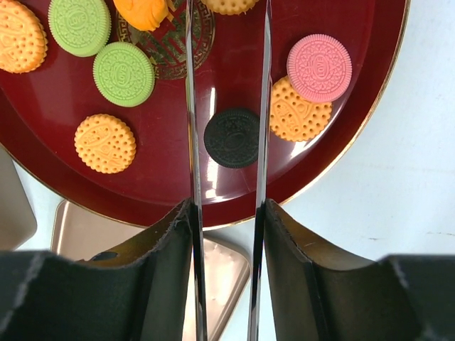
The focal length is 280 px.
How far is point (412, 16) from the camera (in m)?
0.181
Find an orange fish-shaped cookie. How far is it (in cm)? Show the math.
Location: (144, 14)
Endpoints: (121, 15), (166, 15)
Span in the image = 166 - 121 = 45 px
Real span ≈ 2.8 cm
Distance = focal length * real span / span in the image = 280 * 2.8 / 45 = 17.4 cm
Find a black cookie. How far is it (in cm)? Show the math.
Location: (231, 134)
Endpoints: (231, 109), (231, 168)
Span in the image = 168 - 109 = 59 px
Real span ≈ 4.4 cm
Distance = focal length * real span / span in the image = 280 * 4.4 / 59 = 20.9 cm
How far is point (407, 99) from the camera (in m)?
0.200
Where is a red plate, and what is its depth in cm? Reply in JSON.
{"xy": [45, 102], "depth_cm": 21.6}
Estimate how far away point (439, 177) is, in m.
0.219
